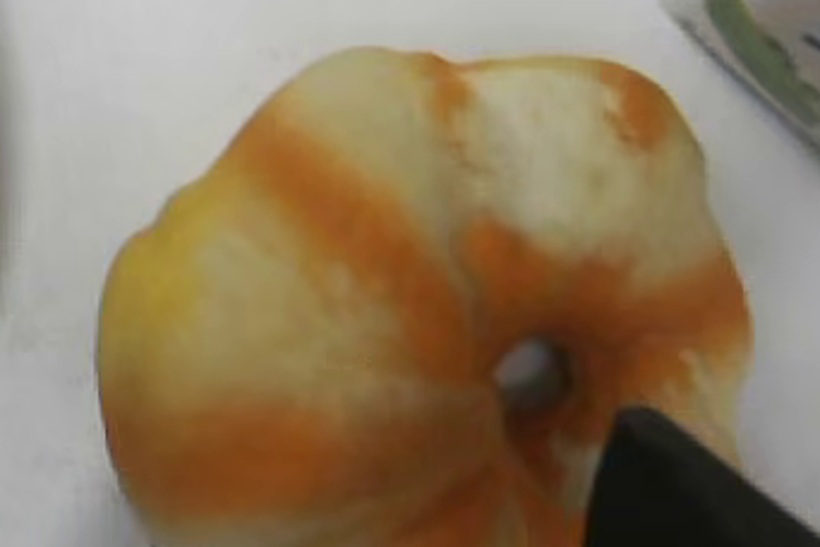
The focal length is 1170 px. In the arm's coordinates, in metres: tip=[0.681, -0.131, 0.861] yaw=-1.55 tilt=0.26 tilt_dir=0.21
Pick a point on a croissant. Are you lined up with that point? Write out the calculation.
Croissant: at (415, 368)
Spot straight below the gripper: (295, 446)
Offset right in the image: about 0.014 m
Offset up in the image: about 0.008 m
Image right, in the arm's axes = (cos(yaw), sin(yaw)) = (cos(-1.55), sin(-1.55)) = (0.021, -1.000)
Image up, in the arm's axes = (-sin(yaw), cos(yaw)) = (1.000, 0.021)
Move = offset right * image right + offset up * image up = 0.014 * (0.021, -1.000) + 0.008 * (1.000, 0.021) = (0.008, -0.014) m
Goal = tip + move = (0.681, -0.131) + (0.008, -0.014) = (0.689, -0.145) m
Distance to move = sqrt(0.008^2 + (-0.014)^2) = 0.016 m
Lined up (within 0.02 m)? 0.016 < 0.02, so yes
